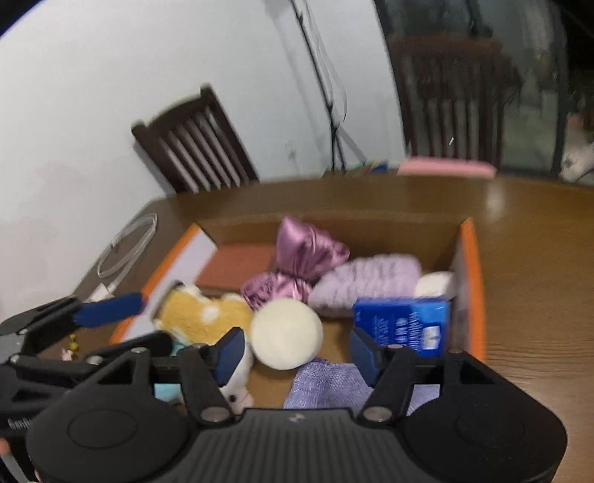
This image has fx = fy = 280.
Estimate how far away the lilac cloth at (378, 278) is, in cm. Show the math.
Real span ≈ 10.1 cm
Endpoints: (310, 292), (421, 270)
Span in the image = √((421 - 310)² + (292 - 270)²) = 113 px
Depth = focal length × real span / span in the image = 280 × 10.1 / 113 = 25.0 cm
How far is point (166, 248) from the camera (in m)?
0.476
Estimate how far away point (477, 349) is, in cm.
13.9
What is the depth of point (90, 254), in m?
0.575
